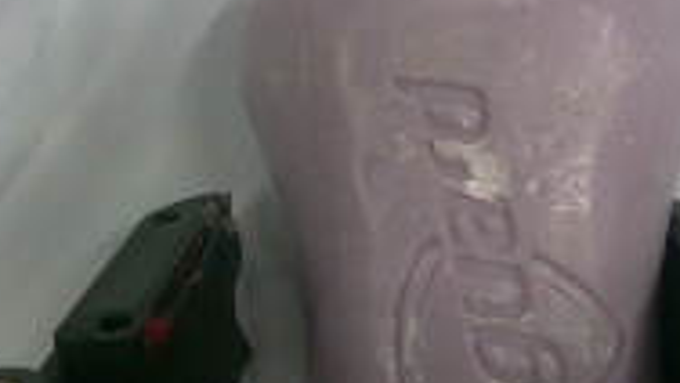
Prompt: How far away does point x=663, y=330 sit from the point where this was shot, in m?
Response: About 0.082 meters from the camera.

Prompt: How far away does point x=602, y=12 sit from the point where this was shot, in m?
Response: About 0.069 meters from the camera.

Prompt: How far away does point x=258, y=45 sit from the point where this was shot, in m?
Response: About 0.078 meters from the camera.

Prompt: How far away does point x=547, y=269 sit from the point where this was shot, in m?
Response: About 0.069 meters from the camera.

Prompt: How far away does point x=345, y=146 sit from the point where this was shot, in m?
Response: About 0.072 meters from the camera.

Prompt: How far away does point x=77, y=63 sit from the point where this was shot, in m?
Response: About 0.113 meters from the camera.

